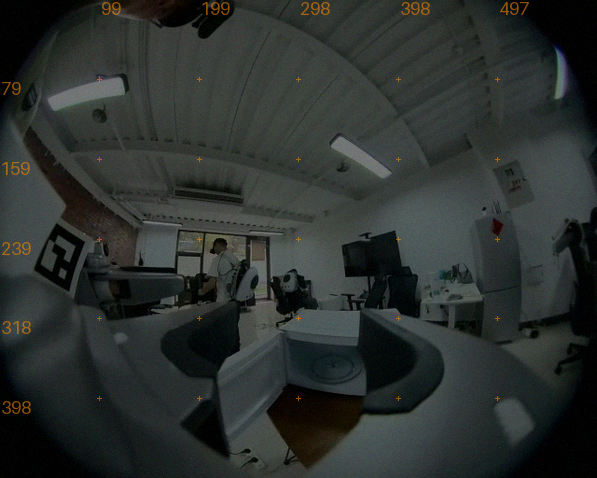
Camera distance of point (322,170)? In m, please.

Approximately 2.68 m

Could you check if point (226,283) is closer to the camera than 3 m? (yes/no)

Yes

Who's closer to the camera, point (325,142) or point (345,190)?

Point (325,142)

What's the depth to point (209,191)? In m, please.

Approximately 2.93 m

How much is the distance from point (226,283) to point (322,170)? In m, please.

Approximately 2.63 m

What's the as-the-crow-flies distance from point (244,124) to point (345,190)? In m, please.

Approximately 2.61 m

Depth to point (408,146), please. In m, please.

Approximately 1.86 m

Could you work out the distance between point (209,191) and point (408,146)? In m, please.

Approximately 4.17 m

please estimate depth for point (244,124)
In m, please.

Approximately 1.65 m

